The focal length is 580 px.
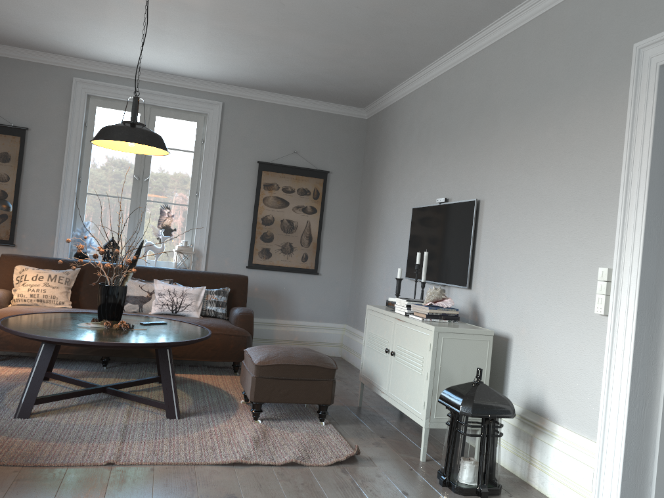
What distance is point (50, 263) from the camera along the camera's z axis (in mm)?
5087

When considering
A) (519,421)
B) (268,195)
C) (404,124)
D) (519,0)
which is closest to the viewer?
(519,421)

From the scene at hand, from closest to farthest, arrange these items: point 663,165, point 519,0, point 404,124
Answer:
point 663,165, point 519,0, point 404,124

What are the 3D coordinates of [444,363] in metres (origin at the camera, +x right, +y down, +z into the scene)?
(0.64, 0.64, 3.28)

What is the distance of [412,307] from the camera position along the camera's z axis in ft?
12.1

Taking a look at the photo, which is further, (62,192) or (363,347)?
(62,192)

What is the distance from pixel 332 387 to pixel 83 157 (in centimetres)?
367

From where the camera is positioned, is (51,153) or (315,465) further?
(51,153)

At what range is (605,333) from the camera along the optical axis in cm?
272

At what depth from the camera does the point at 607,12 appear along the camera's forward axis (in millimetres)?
2919

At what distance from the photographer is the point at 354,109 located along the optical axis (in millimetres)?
6384

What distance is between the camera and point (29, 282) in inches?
190

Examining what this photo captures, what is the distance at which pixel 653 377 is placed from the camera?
2565 mm

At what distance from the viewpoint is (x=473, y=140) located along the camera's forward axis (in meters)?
4.12

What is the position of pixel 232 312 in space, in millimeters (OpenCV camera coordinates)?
(-899, 571, 5248)

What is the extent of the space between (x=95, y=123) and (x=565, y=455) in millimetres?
5071

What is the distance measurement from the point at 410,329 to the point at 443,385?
426 mm

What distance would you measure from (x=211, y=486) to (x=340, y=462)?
759 mm

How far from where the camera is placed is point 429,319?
140 inches

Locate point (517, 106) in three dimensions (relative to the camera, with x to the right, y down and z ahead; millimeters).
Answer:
(1153, -885, 3621)

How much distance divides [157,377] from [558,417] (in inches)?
107

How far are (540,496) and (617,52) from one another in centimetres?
222

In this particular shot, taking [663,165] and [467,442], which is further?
[467,442]
